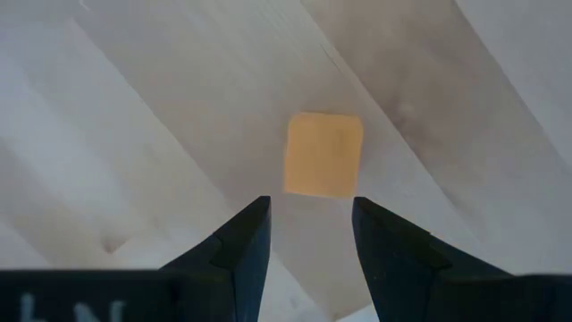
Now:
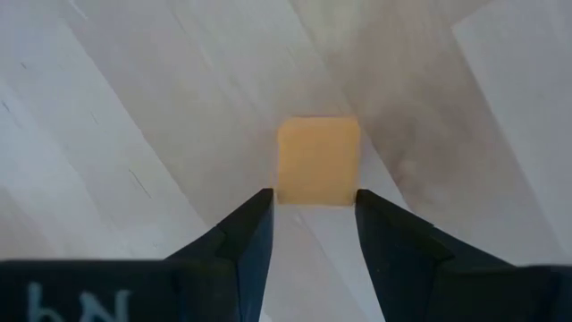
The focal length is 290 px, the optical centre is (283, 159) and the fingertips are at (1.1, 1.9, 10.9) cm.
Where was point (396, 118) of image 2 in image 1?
[390, 63]
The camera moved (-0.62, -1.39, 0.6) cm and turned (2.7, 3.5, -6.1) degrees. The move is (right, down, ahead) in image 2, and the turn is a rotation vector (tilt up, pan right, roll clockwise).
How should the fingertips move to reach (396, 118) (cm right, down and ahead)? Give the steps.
Match in image 1: (390, 63)
Lens distortion: small
With the camera's turn undone = (390, 63) rotated by (-2.7, -3.5, 6.1) degrees = (378, 90)
Disparity in y = 90 − 118 = -28 px
Pixels from centre = 90 − 159 = -69 px
Depth = (focal length × move down − pixels from centre × move ahead) / disparity = (290 × (-1.39) − (-69) × 0.6) / (-28) = (-403.1 − (-41.4)) / (-28) = -361.7 / (-28) = 12.9 cm
Right of the camera = (x − centre x) × depth / focal length = (396 − 283) × 12.9 / 290 = 5.0 cm
Down from the camera = (y − centre y) × depth / focal length = (118 − 159) × 12.9 / 290 = -1.8 cm
Offset = (right, down, depth) − fingertips = (5.0, -1.8, 12.9) − (1.1, 1.9, 10.9) = (3.9, -3.7, 2.0) cm
Between the fingers? no
